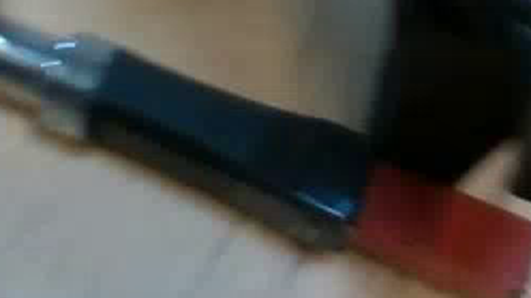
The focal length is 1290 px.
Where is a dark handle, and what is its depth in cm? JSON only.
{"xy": [292, 170], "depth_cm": 32.0}
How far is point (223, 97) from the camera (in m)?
0.33
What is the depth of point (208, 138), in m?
0.32
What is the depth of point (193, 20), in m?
0.36
